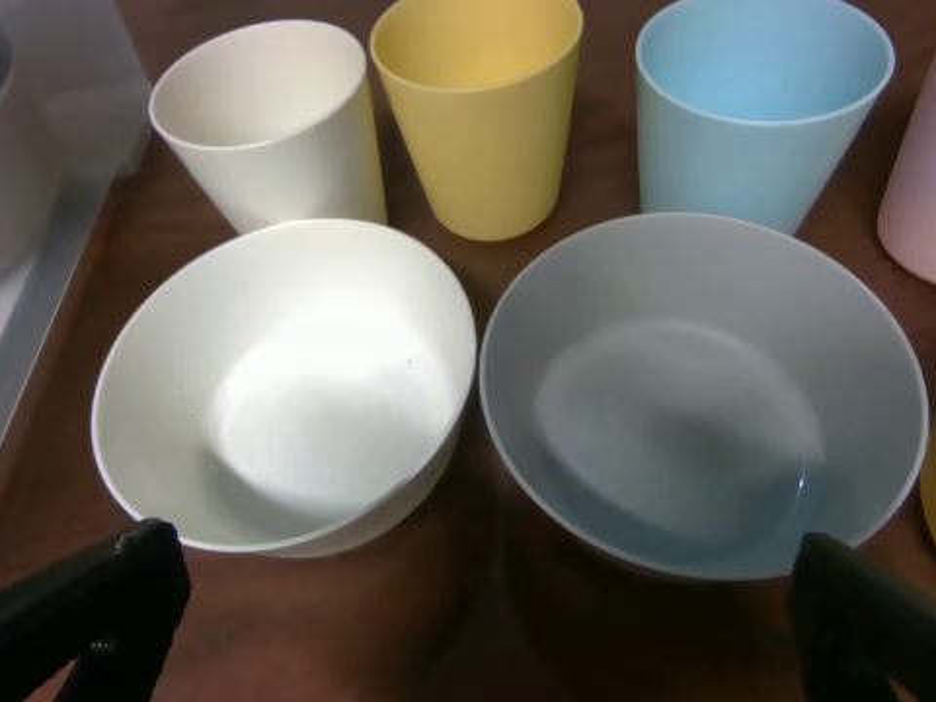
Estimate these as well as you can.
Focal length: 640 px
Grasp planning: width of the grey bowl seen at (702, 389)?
4.7 inches

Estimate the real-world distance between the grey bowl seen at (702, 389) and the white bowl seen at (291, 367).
6.2 inches

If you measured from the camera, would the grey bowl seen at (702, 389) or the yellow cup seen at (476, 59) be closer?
The grey bowl

